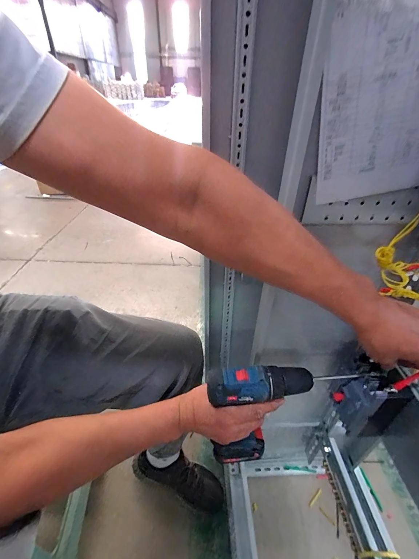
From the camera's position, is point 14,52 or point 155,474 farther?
point 155,474

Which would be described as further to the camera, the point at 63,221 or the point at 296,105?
the point at 63,221

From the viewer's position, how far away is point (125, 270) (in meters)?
1.66

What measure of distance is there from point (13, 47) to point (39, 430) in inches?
15.12

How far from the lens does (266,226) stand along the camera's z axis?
0.25 meters

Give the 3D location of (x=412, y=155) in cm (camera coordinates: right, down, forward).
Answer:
(22.7, -13.9, 28.9)

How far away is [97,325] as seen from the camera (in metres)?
0.46

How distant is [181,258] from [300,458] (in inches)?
48.63

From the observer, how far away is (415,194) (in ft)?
1.02

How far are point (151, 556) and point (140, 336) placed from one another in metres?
0.63

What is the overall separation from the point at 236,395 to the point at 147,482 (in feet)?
2.05

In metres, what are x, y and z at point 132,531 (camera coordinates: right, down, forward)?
(-0.207, 0.675, 0.691)

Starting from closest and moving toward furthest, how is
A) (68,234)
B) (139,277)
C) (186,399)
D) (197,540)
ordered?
(186,399) → (197,540) → (139,277) → (68,234)

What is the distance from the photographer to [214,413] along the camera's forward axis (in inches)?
15.12

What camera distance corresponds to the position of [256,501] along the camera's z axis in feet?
2.48

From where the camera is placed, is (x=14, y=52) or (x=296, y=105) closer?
(x=14, y=52)

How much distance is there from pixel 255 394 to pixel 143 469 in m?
0.58

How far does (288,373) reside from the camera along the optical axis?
384mm

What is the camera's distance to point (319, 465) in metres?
0.80

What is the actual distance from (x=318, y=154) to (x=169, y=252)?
5.218 feet

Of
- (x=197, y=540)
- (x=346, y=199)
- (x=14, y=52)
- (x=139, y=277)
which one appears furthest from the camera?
(x=139, y=277)

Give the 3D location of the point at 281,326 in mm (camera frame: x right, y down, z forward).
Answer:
(131, 87, 471)

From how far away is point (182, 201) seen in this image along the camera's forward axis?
9.09 inches
